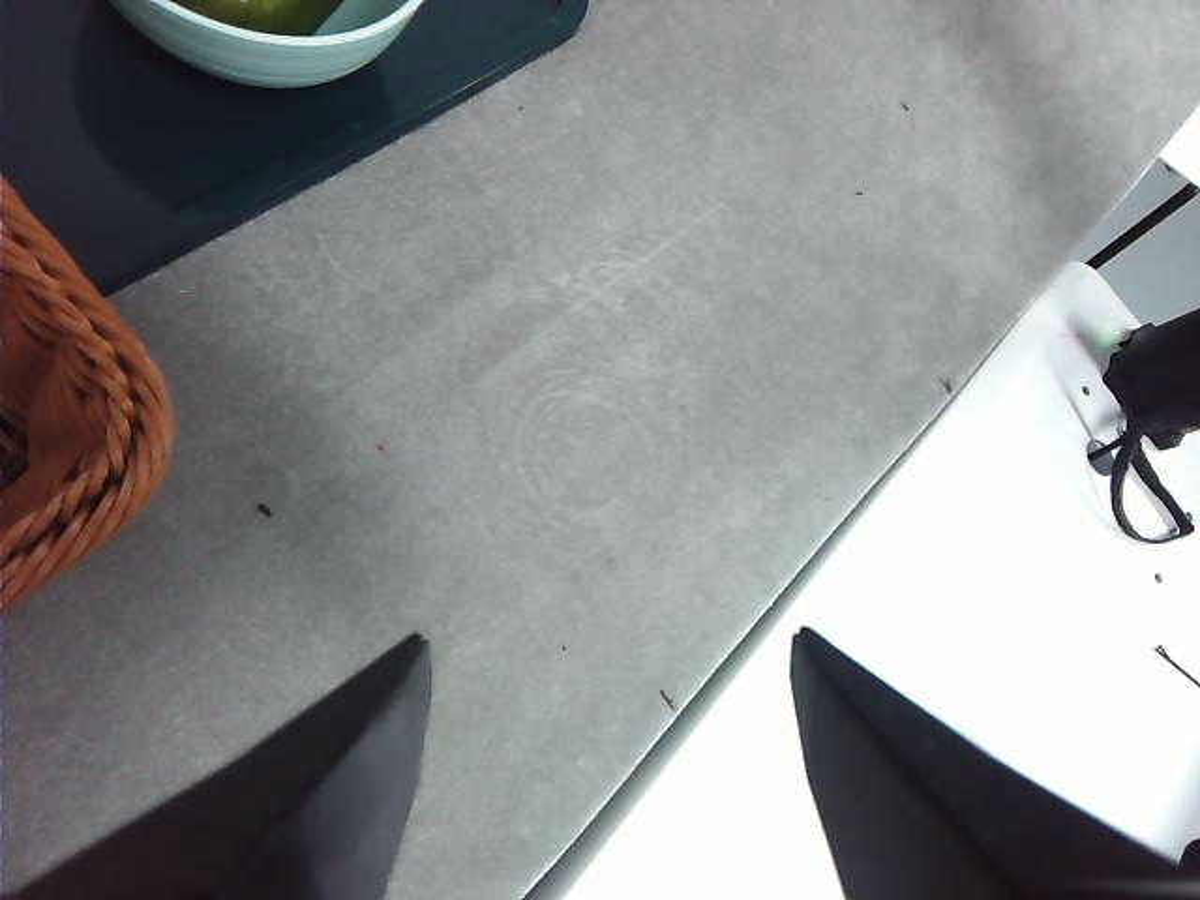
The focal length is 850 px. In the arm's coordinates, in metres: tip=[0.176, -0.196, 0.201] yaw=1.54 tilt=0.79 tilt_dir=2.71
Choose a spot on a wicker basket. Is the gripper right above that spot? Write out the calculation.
Wicker basket: at (85, 404)
Going straight down, the gripper lands at: (413, 721)
Offset right in the image: about -0.098 m
Offset up in the image: about 0.071 m
Image right, in the arm's axes = (cos(yaw), sin(yaw)) = (cos(1.54), sin(1.54)) = (0.031, 1.000)
Image up, in the arm's axes = (-sin(yaw), cos(yaw)) = (-1.000, 0.031)
Move = offset right * image right + offset up * image up = -0.098 * (0.031, 1.000) + 0.071 * (-1.000, 0.031) = (-0.074, -0.096) m
Target = tip + move = (0.176, -0.196) + (-0.074, -0.096) = (0.102, -0.292) m
Distance to move = sqrt((-0.074)^2 + (-0.096)^2) = 0.121 m
Lined up (within 0.02 m)? 0.121 >= 0.02, so no
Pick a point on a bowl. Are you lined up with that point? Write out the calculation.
Bowl: at (177, 36)
Going straight down, the gripper lands at: (413, 721)
Offset right in the image: about -0.100 m
Offset up in the image: about 0.205 m
Image right, in the arm's axes = (cos(yaw), sin(yaw)) = (cos(1.54), sin(1.54)) = (0.031, 1.000)
Image up, in the arm's axes = (-sin(yaw), cos(yaw)) = (-1.000, 0.031)
Move = offset right * image right + offset up * image up = -0.100 * (0.031, 1.000) + 0.205 * (-1.000, 0.031) = (-0.208, -0.094) m
Target = tip + move = (0.176, -0.196) + (-0.208, -0.094) = (-0.032, -0.290) m
Distance to move = sqrt((-0.208)^2 + (-0.094)^2) = 0.228 m
Lined up (within 0.02 m)? 0.228 >= 0.02, so no
